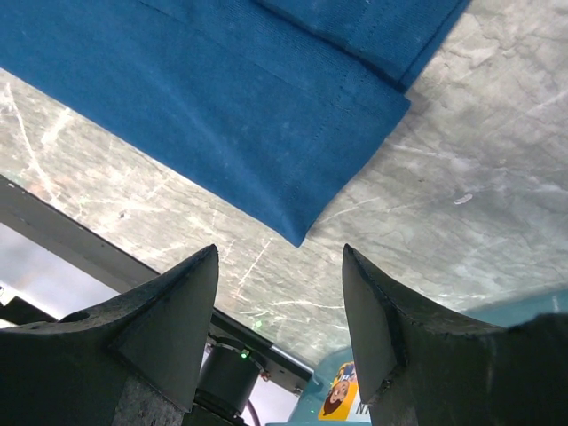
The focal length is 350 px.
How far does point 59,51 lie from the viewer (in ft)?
0.62

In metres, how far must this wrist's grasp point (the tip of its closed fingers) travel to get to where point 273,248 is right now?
0.10

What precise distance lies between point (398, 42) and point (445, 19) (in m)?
0.02

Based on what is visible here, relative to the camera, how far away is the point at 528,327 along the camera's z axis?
1.42 inches

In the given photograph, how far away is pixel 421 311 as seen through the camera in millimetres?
80

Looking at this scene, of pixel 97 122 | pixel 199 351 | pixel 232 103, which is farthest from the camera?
pixel 97 122

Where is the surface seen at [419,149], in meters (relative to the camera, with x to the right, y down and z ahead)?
(0.057, -0.027, 0.153)

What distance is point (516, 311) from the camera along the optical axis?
192mm

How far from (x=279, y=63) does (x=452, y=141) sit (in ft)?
0.26

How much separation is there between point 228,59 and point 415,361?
0.458 ft

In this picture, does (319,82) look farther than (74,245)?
No

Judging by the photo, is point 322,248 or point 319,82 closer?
point 319,82

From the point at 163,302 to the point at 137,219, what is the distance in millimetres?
234

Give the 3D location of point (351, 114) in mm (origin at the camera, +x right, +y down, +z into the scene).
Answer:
(25, -41, 147)

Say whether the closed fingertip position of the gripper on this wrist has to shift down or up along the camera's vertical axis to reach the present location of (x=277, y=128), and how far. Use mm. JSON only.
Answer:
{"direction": "up", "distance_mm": 59}

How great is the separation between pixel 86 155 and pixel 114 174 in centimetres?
2.4

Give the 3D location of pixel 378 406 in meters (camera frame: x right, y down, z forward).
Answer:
(0.022, 0.049, 0.087)

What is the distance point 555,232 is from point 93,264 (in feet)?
1.43

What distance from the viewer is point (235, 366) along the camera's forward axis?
0.37 m

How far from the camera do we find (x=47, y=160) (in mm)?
285

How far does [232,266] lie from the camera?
291mm

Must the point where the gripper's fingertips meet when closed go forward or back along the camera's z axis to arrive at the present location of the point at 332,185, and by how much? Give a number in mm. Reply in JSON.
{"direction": "forward", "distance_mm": 32}

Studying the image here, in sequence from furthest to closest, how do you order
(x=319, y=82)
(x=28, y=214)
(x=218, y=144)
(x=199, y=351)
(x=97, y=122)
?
1. (x=28, y=214)
2. (x=97, y=122)
3. (x=218, y=144)
4. (x=319, y=82)
5. (x=199, y=351)

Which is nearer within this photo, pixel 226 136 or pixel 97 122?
pixel 226 136

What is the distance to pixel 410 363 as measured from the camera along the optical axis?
2.52 inches

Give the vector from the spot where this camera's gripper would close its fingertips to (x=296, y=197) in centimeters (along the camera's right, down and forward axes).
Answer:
(0.9, -2.6, 4.6)

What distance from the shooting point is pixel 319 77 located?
0.14 m
